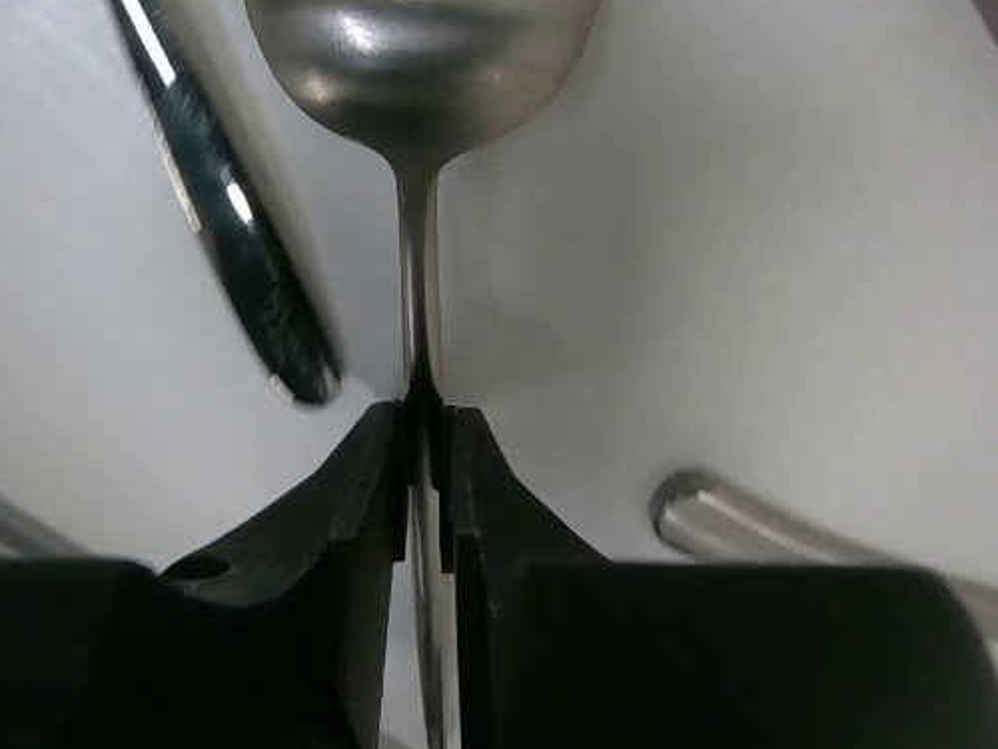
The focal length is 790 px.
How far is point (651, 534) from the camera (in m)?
0.173
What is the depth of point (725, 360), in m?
0.151
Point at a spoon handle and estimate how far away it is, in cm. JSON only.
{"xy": [228, 218], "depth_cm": 13.2}
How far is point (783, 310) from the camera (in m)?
0.145
